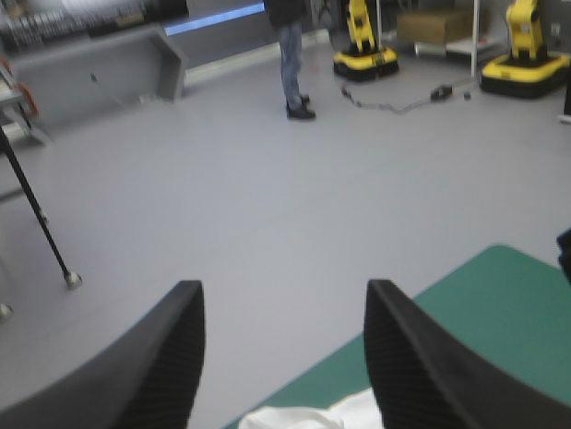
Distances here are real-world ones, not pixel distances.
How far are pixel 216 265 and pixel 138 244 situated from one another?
54.3cm

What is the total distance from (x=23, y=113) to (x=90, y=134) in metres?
2.089

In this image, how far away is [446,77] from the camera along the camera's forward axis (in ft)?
12.874

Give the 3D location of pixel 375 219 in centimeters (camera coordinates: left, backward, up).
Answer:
(-44.9, -227.1, -2.2)

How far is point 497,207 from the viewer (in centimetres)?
221.2

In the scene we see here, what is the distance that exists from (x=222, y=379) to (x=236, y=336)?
0.188m

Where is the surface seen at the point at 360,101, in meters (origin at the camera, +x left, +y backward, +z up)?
(-0.621, -3.758, 0.938)

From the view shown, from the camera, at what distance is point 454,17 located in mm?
3997

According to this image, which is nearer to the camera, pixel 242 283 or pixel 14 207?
pixel 242 283

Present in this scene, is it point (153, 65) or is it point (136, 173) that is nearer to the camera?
point (136, 173)

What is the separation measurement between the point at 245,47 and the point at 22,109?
3.317 m

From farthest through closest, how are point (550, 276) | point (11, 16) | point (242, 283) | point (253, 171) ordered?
point (11, 16) > point (253, 171) > point (242, 283) > point (550, 276)

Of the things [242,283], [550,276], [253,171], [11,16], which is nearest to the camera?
[550,276]

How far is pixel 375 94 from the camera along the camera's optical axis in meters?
3.855

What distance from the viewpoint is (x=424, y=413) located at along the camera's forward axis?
7.8 centimetres

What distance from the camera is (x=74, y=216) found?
2.838 meters

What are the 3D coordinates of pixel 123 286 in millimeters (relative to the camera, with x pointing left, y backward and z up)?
(758, -2160, -335)

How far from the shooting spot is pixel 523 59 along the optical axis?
3.517m

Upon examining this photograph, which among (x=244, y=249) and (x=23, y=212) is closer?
(x=244, y=249)

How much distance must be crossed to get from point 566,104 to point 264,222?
2.160 metres

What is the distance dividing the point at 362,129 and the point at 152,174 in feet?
4.962

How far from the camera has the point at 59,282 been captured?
2277mm

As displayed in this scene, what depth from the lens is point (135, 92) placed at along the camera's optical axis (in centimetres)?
459.9
